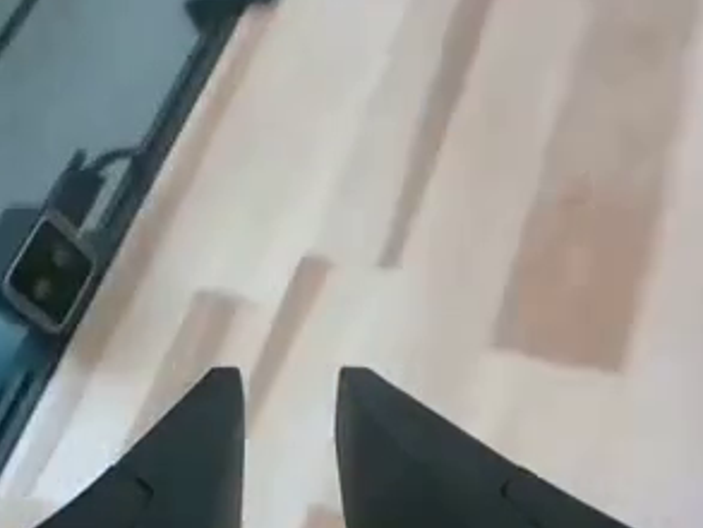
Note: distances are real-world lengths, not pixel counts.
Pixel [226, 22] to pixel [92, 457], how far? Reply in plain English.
Pixel [226, 22] and pixel [92, 457] are 26 centimetres apart.
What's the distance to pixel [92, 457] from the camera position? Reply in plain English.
Judging by eye, pixel [92, 457] is 32 centimetres from the camera.
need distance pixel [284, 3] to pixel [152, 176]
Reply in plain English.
The vector from pixel [284, 3] to pixel [152, 176] has a length of 13 centimetres.
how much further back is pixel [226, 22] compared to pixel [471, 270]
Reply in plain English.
The camera's distance to pixel [226, 22] is greater than its distance to pixel [471, 270] by 12 centimetres.
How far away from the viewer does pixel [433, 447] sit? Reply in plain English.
The distance from the camera to pixel [433, 447] is 8 centimetres.
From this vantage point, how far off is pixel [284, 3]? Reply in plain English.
Pixel [284, 3] sits 44 centimetres from the camera.
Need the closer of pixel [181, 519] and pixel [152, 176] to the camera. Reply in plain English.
Between pixel [181, 519] and pixel [152, 176], the lens is nearest to pixel [181, 519].
